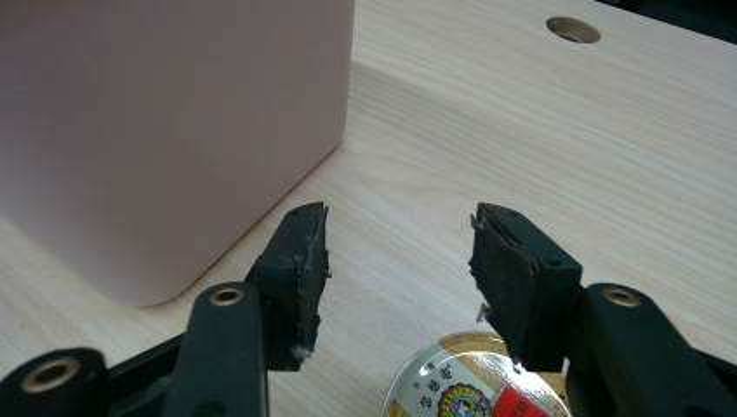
Q: Estimate the distance between the camera and the spot at pixel x=527, y=209.
A) 20 cm B) 36 cm
A: A
Q: I'd like the distance from the camera to the spot at pixel x=343, y=360.
A) 15 cm B) 30 cm
A: A
Q: Distance of the spot at pixel x=390, y=304 from the lens?
A) 16 cm B) 9 cm
A: A
Q: Guess how far the spot at pixel x=711, y=143 is from the lens.
A) 41 cm B) 26 cm
A: B
Q: Which of the two, the spot at pixel x=496, y=167 or the spot at pixel x=138, y=322, is further from the camera?
A) the spot at pixel x=496, y=167 B) the spot at pixel x=138, y=322
A: A
Q: Length of the straight line joining the spot at pixel x=374, y=296 and the spot at pixel x=711, y=143?
A) 26 cm B) 13 cm
A: A
Q: How far away from the viewer does the spot at pixel x=374, y=296 sit?
A) 33 cm B) 17 cm
A: B
